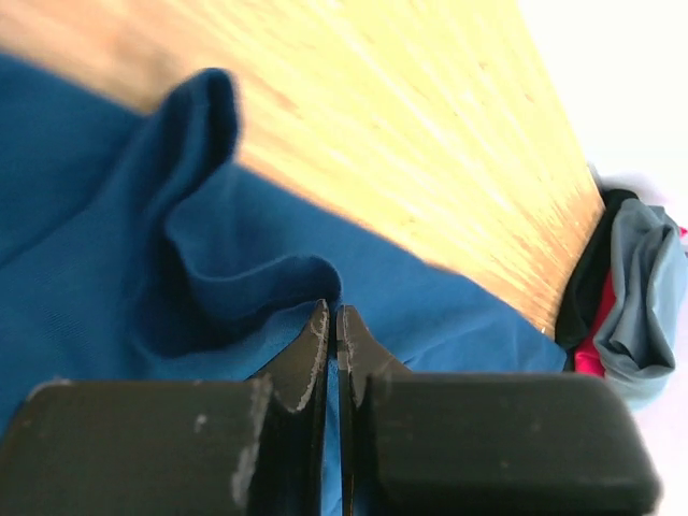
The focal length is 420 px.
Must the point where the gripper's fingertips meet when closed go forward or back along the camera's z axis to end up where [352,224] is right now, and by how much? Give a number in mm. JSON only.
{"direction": "forward", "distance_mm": 52}

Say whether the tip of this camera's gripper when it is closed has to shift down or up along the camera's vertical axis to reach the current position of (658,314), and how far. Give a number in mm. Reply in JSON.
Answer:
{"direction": "down", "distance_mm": 40}

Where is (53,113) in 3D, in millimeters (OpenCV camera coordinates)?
(-76, -38, 109)

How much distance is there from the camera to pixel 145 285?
0.431 feet

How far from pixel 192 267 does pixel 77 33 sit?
0.071 metres

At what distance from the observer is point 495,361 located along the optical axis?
0.342 m

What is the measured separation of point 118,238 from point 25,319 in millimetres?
31

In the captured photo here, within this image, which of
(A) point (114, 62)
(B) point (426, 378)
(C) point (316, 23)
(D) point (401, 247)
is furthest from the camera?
(D) point (401, 247)

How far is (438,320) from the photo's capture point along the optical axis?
25.8 cm

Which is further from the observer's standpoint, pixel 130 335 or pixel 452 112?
pixel 452 112

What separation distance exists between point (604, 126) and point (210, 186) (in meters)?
0.410

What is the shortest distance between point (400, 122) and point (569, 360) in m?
0.430

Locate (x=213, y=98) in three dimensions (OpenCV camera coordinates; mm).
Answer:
(-42, -51, 133)

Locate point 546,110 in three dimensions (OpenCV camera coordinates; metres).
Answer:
(0.162, -0.120, 0.336)

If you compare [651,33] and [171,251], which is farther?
[651,33]

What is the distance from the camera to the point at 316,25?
6.52 inches

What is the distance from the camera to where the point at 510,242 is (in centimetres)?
34.3

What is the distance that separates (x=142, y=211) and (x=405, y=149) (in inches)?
5.54

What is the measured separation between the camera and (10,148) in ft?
0.340

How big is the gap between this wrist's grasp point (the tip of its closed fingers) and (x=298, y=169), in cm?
6.4

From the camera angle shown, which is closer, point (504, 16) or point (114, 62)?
point (114, 62)

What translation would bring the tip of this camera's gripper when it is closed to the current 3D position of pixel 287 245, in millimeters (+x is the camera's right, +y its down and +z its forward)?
(-20, -24, 22)

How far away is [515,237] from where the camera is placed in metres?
0.350

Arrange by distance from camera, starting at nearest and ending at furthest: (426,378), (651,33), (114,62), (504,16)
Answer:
1. (426,378)
2. (114,62)
3. (504,16)
4. (651,33)

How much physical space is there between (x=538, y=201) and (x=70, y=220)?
1.156 feet

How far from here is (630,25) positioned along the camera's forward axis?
289mm

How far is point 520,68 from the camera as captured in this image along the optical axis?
29.0cm
